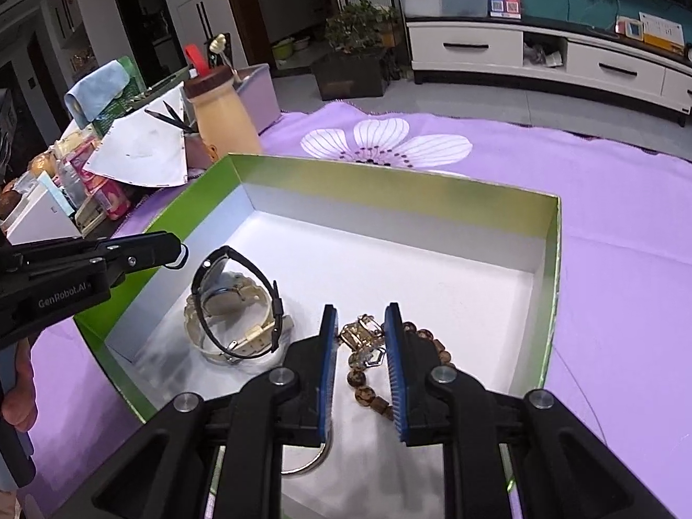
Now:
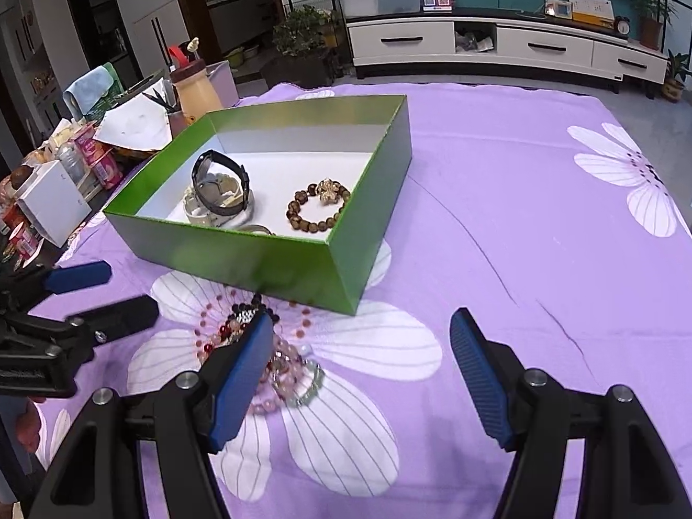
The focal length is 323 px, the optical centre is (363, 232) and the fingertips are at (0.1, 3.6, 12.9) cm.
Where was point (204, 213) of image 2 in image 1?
[213, 350]
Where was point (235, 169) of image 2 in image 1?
[262, 279]
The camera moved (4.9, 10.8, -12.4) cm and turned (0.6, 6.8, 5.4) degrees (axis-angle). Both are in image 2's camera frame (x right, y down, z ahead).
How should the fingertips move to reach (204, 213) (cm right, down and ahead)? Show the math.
Match in image 1: (213, 350)
Lens distortion: too large to triangulate
Estimated depth ≈ 31.1 cm
Right of the camera ≈ -16.7 cm
Down from the camera ≈ -2.0 cm
Offset = (right, down, depth) - fingertips = (-16.7, -2.0, 31.1) - (0.1, 3.6, 12.9) = (-16.8, -5.6, 18.2) cm
Would the fingertips close on that exact spot? no
